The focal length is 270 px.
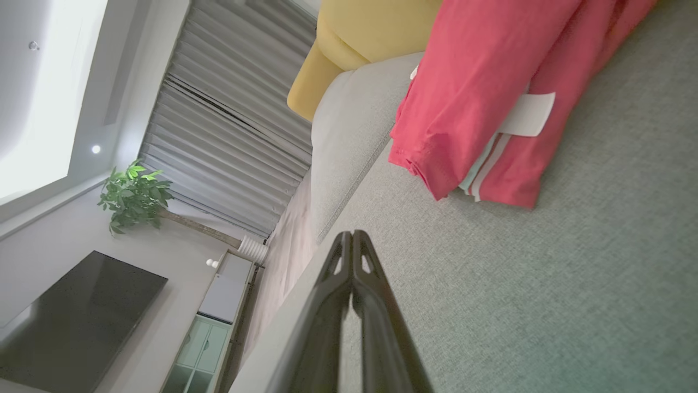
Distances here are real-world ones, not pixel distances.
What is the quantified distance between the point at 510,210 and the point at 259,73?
373.3 centimetres

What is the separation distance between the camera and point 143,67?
3.06m

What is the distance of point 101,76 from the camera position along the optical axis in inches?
103.20

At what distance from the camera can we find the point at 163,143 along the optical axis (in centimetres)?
349.9

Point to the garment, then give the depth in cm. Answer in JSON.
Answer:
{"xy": [490, 87], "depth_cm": 15.5}

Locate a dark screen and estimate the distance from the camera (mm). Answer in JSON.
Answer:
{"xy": [71, 316], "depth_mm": 1916}

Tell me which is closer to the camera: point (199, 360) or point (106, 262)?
point (199, 360)

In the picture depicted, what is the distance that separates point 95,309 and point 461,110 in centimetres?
293.6

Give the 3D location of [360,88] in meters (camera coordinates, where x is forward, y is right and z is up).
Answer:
(0.945, 0.039, 0.457)

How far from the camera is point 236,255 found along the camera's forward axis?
312.5 cm

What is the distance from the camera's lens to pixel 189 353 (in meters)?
1.98

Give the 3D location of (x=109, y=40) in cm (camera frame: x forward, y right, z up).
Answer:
(246.1, -231.8, 172.0)

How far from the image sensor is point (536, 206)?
15.5 cm

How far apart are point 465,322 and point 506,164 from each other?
0.10 meters

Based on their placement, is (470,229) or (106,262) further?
(106,262)

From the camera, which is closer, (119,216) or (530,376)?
(530,376)

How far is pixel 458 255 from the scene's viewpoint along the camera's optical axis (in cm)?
18.5

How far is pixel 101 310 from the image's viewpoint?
2.08 metres

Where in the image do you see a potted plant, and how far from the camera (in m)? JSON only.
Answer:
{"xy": [133, 196], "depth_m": 2.841}

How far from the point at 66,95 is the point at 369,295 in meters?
3.63
